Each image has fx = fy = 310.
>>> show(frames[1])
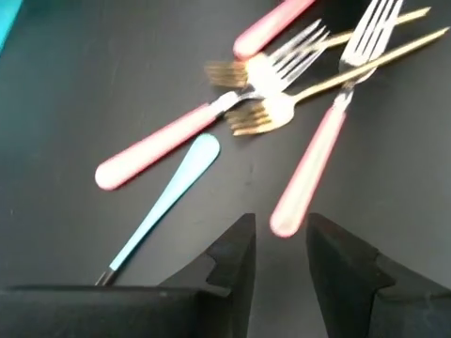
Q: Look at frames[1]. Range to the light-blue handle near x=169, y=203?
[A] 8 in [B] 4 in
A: A
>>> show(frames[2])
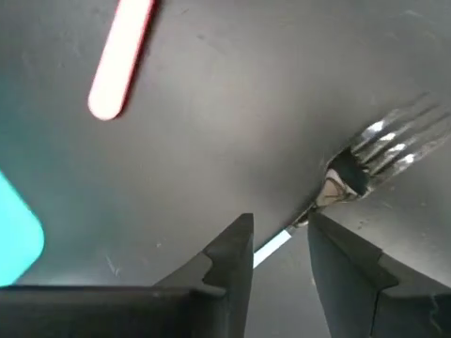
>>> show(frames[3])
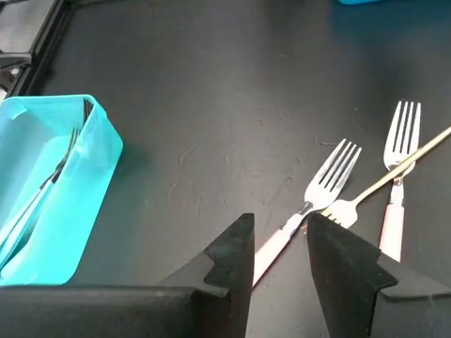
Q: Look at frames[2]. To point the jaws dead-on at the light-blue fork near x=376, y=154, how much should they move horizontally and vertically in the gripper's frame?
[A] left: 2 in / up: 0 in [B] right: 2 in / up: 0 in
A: B
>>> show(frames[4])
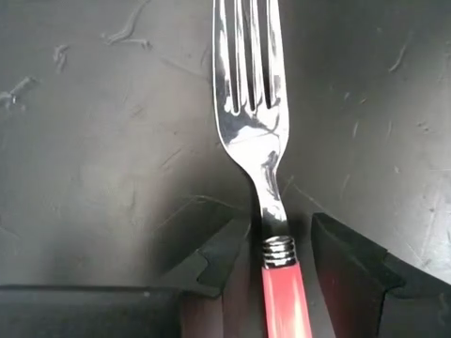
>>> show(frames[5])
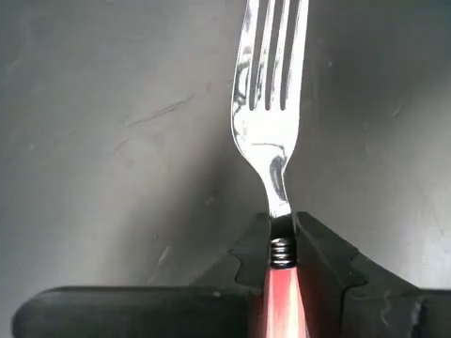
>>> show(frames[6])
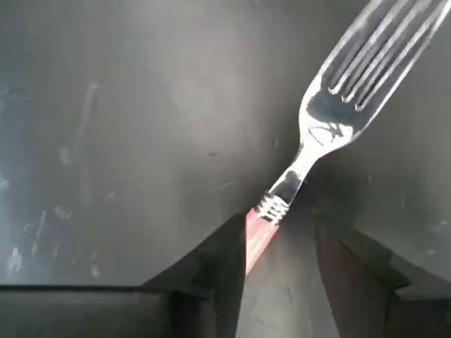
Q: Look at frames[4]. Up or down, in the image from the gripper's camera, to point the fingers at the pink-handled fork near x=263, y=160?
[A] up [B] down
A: A
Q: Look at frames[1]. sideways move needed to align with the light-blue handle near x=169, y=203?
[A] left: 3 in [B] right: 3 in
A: A
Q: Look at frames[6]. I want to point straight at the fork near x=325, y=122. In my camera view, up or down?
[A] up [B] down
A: A
